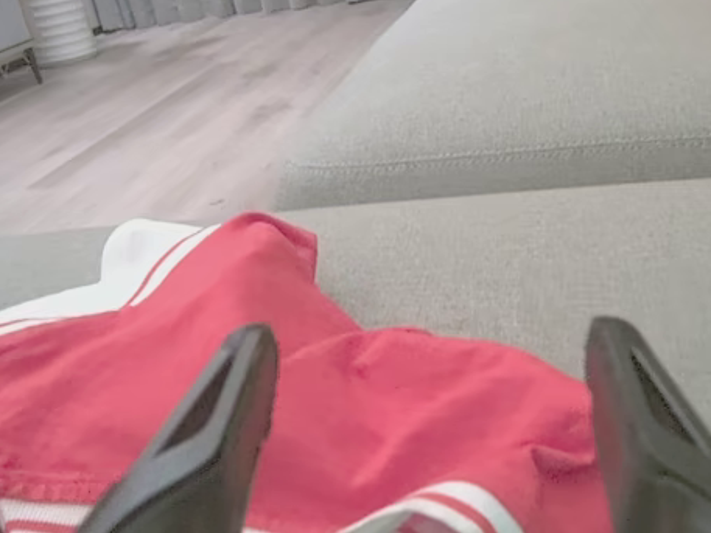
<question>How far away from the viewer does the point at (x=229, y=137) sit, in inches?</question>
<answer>Around 81.0 in</answer>
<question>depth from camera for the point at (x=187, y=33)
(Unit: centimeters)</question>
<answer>Around 377.1 cm</answer>
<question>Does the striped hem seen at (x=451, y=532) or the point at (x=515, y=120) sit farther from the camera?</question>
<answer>The point at (x=515, y=120)</answer>
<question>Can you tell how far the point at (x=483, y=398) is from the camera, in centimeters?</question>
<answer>Around 21.8 cm</answer>
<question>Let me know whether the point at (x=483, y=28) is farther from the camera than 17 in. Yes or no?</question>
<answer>Yes</answer>
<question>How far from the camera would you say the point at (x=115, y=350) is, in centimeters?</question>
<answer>Around 26.4 cm</answer>
